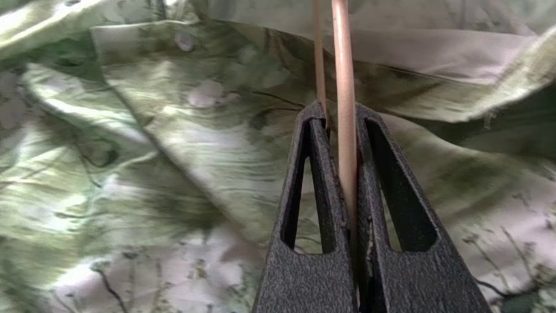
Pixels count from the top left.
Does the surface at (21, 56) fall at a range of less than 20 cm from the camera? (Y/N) N
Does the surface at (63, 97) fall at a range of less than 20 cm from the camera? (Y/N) N
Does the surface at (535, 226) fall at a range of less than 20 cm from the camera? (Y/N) Y
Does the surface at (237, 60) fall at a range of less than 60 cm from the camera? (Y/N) Y
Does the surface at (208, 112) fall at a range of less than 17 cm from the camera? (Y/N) N
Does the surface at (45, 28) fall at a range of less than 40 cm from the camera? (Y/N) Y
